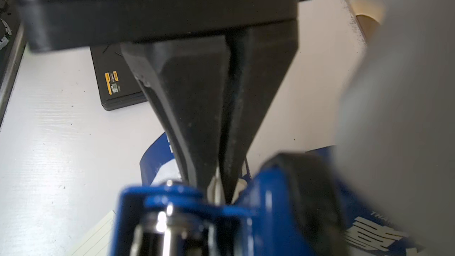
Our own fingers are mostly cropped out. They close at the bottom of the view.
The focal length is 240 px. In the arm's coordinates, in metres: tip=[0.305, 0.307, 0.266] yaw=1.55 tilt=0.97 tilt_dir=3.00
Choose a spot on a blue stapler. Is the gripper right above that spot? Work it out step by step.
Blue stapler: pixel (214, 246)
Where the gripper would land: (160, 241)
Error right in the picture ≈ -0.005 m, after correcting for the viewing angle (in raw pixels, the point is right of the landing spot)
Error up in the picture ≈ -0.001 m
Picture right, in the arm's axes = (cos(yaw), sin(yaw)) = (cos(1.55), sin(1.55)) = (0.021, 1.000)
Picture up, in the arm's axes = (-sin(yaw), cos(yaw)) = (-1.000, 0.021)
Move = error right · picture right + error up · picture up = -0.005 · (0.021, 1.000) + (-0.001) · (-1.000, 0.021) = (0.001, -0.005) m
New position = tip + move = (0.305, 0.307) + (0.001, -0.005) = (0.306, 0.302) m
Length of the move = √(0.001² + (-0.005)²) = 0.005 m
Lined up (within 0.02 m)? 0.005 < 0.02, so yes
